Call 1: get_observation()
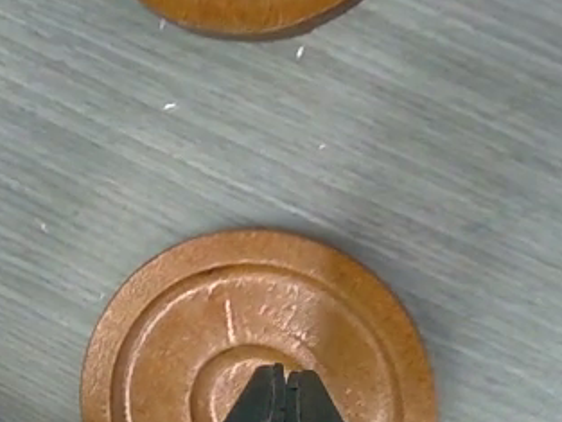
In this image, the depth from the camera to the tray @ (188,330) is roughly 8.3 inches.
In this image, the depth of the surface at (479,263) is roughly 8.0 inches.
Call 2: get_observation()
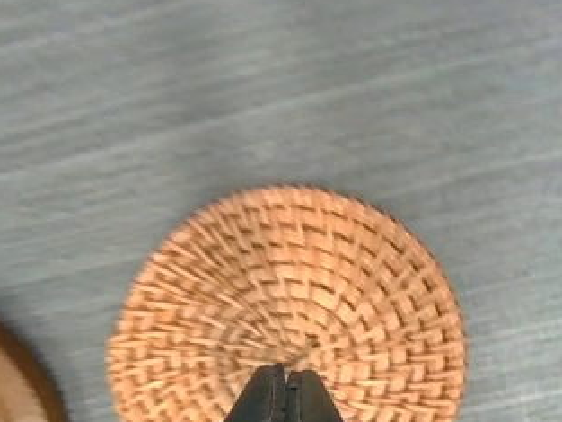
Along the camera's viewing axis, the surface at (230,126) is 7.8 inches out.
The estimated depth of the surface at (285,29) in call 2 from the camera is 7.7 inches.
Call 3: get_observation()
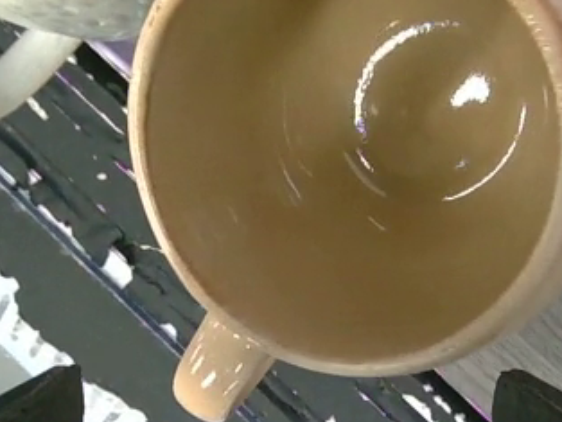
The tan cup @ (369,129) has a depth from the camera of 7.6 inches.
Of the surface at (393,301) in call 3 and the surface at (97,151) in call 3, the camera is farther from the surface at (97,151) in call 3.
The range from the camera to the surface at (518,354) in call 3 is 8.4 inches.
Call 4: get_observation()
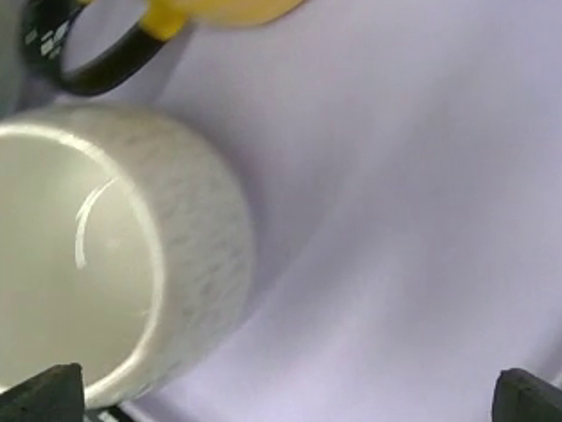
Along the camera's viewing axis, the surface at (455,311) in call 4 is 9.9 inches out.
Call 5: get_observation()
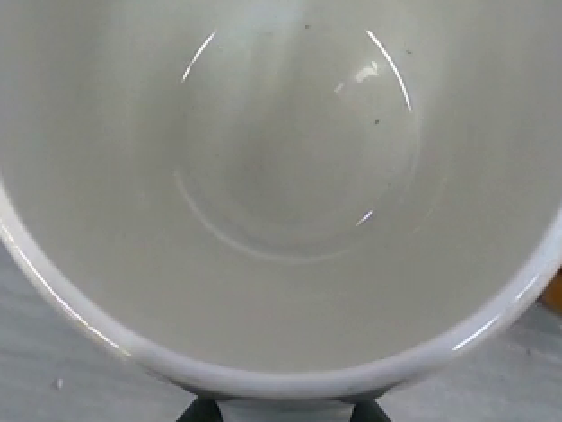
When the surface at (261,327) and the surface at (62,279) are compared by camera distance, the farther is the surface at (261,327).
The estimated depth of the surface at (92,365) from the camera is 9.2 inches.
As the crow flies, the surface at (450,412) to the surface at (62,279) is 7.6 inches.
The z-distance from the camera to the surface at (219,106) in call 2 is 7.8 inches.
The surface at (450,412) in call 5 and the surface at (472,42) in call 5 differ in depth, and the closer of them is the surface at (472,42) in call 5.
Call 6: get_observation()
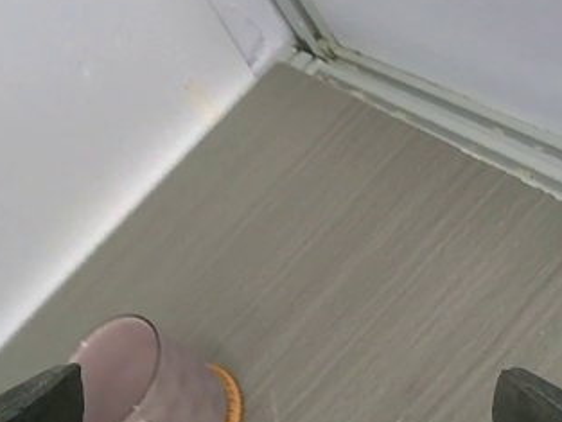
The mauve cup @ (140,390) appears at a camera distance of 18.3 inches.
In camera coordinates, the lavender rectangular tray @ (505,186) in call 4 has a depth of 9.7 inches.
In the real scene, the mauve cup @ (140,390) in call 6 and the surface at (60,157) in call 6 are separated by 12.6 inches, point to point.
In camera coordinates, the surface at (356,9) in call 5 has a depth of 5.5 inches.
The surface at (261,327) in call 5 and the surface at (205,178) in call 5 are 2.0 inches apart.
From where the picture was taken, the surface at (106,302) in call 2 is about 7.9 inches away.
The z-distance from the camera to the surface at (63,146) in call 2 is 7.9 inches.
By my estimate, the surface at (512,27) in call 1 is 7.9 inches from the camera.
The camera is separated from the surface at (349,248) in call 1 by 8.3 inches.
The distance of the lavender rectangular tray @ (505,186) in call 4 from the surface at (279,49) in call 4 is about 3.7 inches.
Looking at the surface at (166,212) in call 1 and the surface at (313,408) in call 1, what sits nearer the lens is the surface at (313,408) in call 1.
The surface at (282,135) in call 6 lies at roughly 26.3 inches from the camera.
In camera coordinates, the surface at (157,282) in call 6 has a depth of 25.0 inches.
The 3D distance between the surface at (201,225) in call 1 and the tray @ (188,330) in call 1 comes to 1.3 inches.
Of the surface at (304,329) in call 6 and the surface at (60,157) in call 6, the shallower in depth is the surface at (304,329) in call 6.
